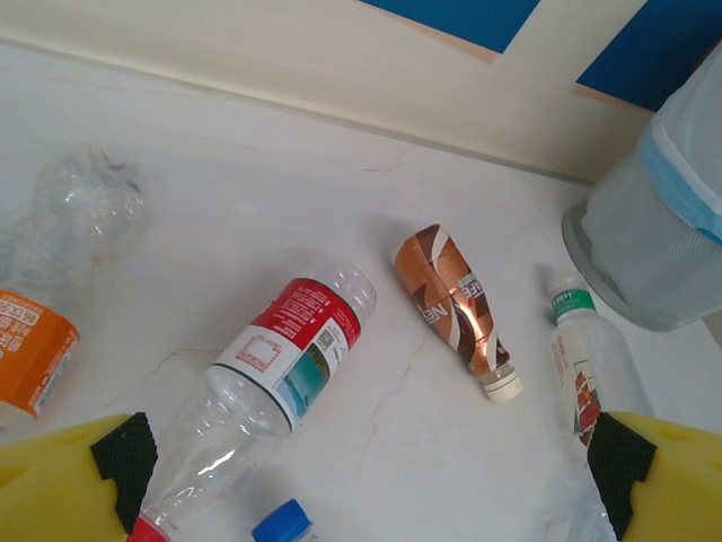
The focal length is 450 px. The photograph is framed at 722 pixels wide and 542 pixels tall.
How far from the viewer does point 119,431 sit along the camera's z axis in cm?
8.4

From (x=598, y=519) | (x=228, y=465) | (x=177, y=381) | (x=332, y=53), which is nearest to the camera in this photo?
(x=228, y=465)

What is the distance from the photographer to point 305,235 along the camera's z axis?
0.41 meters

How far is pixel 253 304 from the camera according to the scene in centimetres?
35.3

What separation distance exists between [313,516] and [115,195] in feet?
0.86

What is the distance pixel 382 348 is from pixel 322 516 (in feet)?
0.46

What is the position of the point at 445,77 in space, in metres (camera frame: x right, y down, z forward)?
(0.101, -0.234, 0.536)

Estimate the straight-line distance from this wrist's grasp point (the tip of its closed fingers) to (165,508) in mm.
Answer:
193

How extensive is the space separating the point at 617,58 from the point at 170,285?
58.6cm

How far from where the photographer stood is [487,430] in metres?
0.38

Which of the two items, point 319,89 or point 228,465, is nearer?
point 228,465

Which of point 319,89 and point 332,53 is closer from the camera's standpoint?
point 332,53

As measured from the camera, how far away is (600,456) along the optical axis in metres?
0.09

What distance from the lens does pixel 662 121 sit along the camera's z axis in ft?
1.57

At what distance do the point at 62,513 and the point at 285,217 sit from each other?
0.36 meters

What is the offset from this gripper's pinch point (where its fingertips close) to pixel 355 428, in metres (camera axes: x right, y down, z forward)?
(-0.006, 0.083, 0.238)

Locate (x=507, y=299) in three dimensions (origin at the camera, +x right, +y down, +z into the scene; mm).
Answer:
(158, 32, 481)

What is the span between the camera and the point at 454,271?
38.5 cm

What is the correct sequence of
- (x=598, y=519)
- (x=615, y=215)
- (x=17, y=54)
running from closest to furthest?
(x=598, y=519) → (x=17, y=54) → (x=615, y=215)

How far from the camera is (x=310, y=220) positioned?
428 millimetres

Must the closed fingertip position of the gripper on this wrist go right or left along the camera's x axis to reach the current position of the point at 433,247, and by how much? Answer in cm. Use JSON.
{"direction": "right", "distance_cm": 6.1}

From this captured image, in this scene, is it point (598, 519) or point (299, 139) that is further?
point (299, 139)

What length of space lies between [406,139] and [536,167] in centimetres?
24.9

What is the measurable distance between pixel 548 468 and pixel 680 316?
0.29 m

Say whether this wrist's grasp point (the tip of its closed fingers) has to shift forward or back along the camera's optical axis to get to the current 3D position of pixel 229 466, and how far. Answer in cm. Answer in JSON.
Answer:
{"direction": "forward", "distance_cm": 15.8}

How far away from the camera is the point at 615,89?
596 mm

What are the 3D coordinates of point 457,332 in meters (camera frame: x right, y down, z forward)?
(0.082, 0.053, 0.382)
